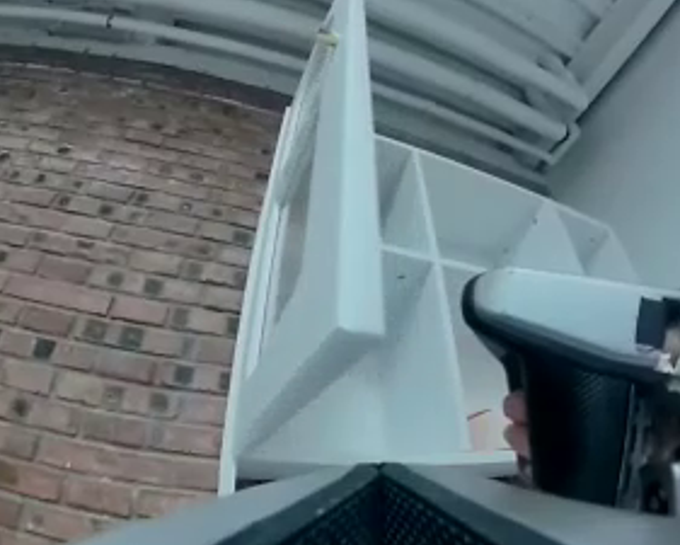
1. Taking depth into account, what's the distance between the spot at pixel [143, 73] and the spot at pixel [635, 122]? No need to be exact.
approximately 194 centimetres
2. the spot at pixel [567, 357] or the spot at pixel [635, 122] nearer to camera
the spot at pixel [567, 357]
3. How far back from the lens is the spot at pixel [143, 73]? No need to be exact.
approximately 116 centimetres
4. Determine whether the spot at pixel [497, 81] is positioned farther from the camera than the spot at pixel [410, 90].
yes
5. How far away from the viewer does the spot at pixel [611, 117] sit? No need to be exact.
approximately 133 centimetres
